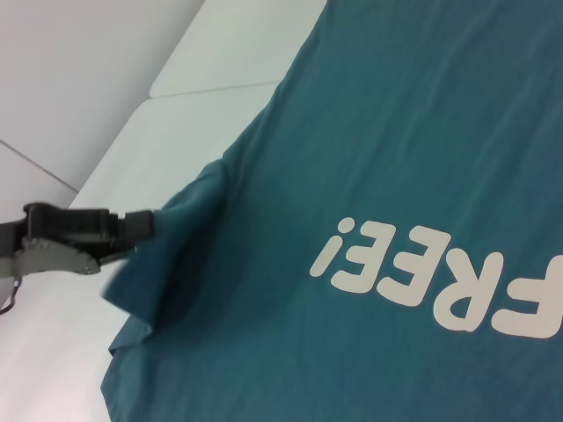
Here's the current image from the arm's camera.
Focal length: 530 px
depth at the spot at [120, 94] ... 82.4 cm.
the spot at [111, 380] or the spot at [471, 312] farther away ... The spot at [111, 380].
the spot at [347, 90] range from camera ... 48.5 cm.
